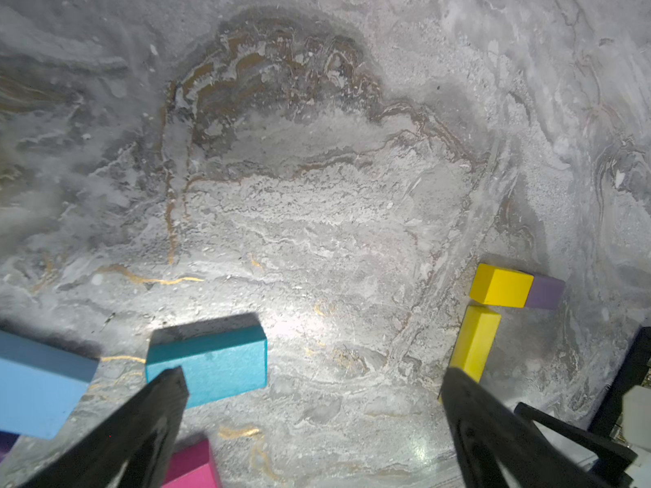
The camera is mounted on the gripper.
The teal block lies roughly 0.07 meters from the fingertips.
